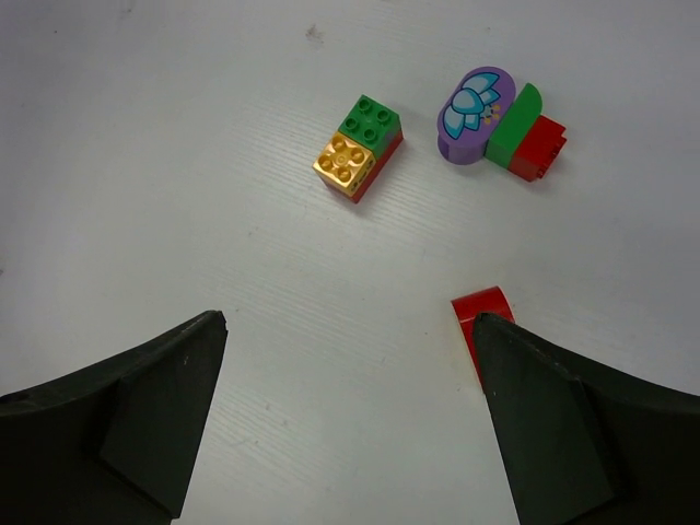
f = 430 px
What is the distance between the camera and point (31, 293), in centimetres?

Looks like 38.0 cm.

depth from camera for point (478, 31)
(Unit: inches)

Around 13.0 in.

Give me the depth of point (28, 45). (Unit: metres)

About 0.427 m from the camera.

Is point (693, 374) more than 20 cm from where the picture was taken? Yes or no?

yes

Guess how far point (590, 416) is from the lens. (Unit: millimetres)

76 mm.

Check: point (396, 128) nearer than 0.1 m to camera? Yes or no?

no

